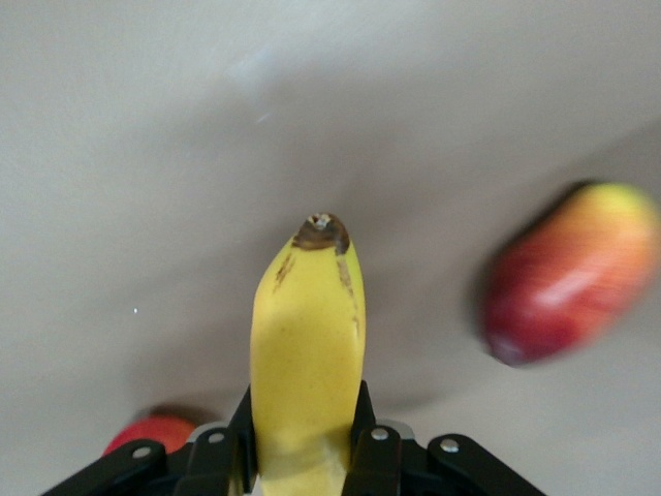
Behind the banana at [306, 332], at a greater camera distance, sits the surface at [270, 19], by 3.0 inches.
Checking the surface at [337, 343] against the oval red-yellow mango-like fruit at [573, 275], the farther from the camera turns out to be the oval red-yellow mango-like fruit at [573, 275].
Measured from the camera, the surface at [291, 245] is 4.9 inches away.
The surface at [290, 178] lies at roughly 9.0 inches from the camera.
In this image, the depth of the surface at [185, 333] is roughly 10.8 inches.
Between the surface at [143, 205] and the surface at [319, 291], the one more in the foreground is the surface at [319, 291].
The oval red-yellow mango-like fruit at [573, 275] lies at a distance from the surface at [291, 245] of about 6.8 inches.
